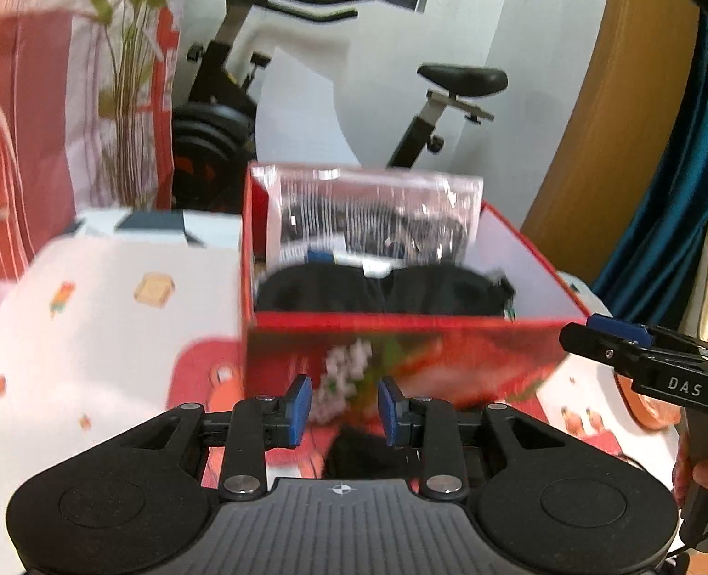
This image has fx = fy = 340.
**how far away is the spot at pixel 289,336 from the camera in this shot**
17.8 centimeters

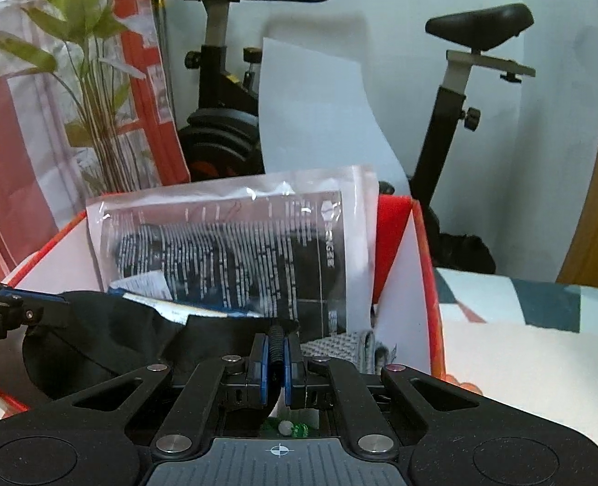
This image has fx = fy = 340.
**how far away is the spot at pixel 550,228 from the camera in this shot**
58.9 centimeters

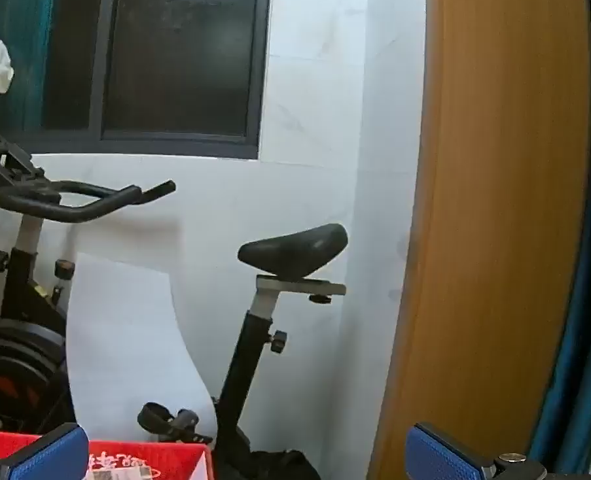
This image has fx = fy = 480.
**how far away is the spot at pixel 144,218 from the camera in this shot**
132.8 centimeters

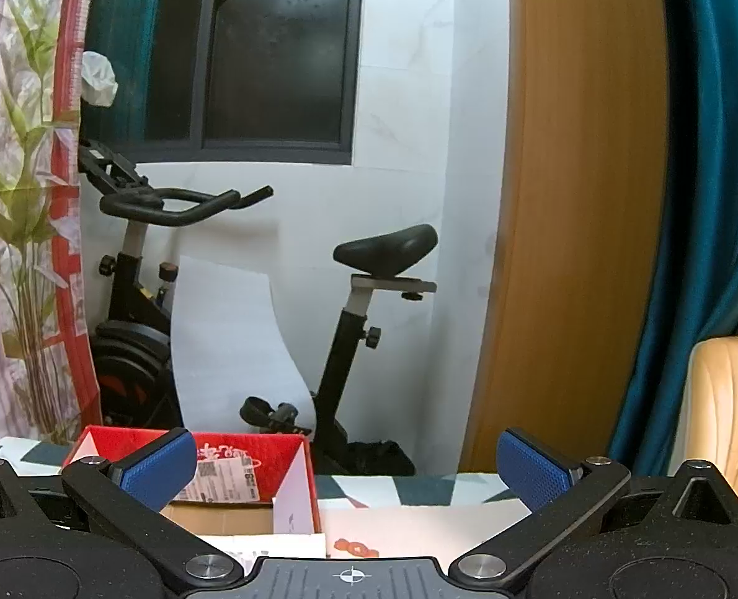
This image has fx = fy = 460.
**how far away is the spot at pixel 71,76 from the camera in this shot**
76.6 centimeters

